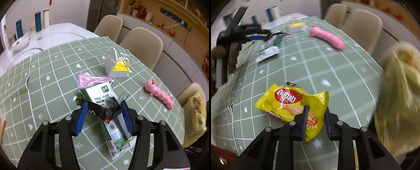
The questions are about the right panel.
> Depth estimate for the surface at column 293, row 136, please.
around 0.063 m
> The surface at column 304, row 64 vs the yellow wrapper located at column 292, row 104: is the first one farther from the camera? True or false?
true
> Looking at this photo, what's the depth of the surface at column 264, row 122?
around 0.128 m
> How far back from the lens is the surface at column 316, row 29?
around 0.221 m
> How far off is the surface at column 270, row 71 from whoever took this picture?
around 0.187 m
> Find the depth of the surface at column 297, row 91.
around 0.117 m
> depth from camera for the surface at column 271, row 78
around 0.176 m
